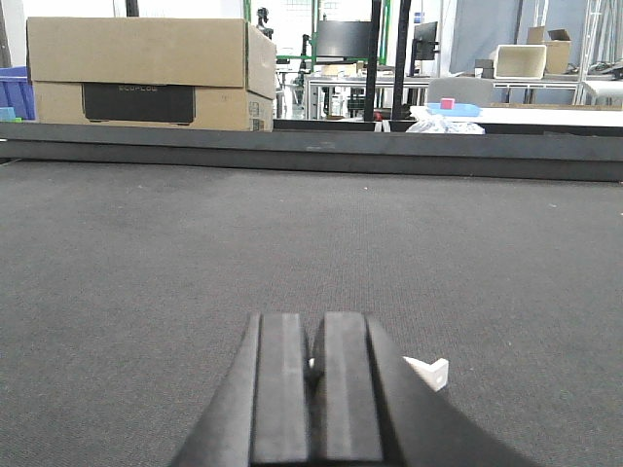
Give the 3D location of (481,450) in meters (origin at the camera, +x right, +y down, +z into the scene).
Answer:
(0.024, 0.033, 0.069)

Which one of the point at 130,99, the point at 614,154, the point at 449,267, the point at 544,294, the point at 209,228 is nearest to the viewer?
the point at 544,294

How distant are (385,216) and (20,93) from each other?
4.835ft

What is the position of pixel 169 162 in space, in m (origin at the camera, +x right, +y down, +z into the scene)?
(-0.298, -0.116, 1.019)

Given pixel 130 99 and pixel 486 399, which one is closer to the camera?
pixel 486 399

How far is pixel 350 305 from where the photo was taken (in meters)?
0.474

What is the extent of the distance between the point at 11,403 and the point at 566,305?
48.2 centimetres

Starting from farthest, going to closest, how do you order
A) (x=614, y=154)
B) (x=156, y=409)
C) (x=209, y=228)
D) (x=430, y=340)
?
(x=614, y=154) > (x=209, y=228) > (x=430, y=340) > (x=156, y=409)

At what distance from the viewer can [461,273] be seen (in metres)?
0.543

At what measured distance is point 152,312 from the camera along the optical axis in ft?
1.501

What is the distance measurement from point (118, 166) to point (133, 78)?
18.5 cm

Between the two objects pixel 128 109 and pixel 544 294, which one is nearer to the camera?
pixel 544 294

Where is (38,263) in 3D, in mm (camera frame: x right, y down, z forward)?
(-313, 52, 559)

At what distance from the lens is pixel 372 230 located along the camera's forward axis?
669mm

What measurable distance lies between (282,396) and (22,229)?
27.20 inches

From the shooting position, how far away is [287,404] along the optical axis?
0.083 m

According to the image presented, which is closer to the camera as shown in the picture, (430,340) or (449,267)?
(430,340)

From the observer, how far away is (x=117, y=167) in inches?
39.22

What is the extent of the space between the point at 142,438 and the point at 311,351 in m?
0.256

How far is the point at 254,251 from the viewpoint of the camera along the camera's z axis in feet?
1.959

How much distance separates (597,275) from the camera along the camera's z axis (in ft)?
1.763

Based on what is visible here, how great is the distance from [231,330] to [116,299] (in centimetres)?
13.4

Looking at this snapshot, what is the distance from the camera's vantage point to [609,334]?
16.86 inches
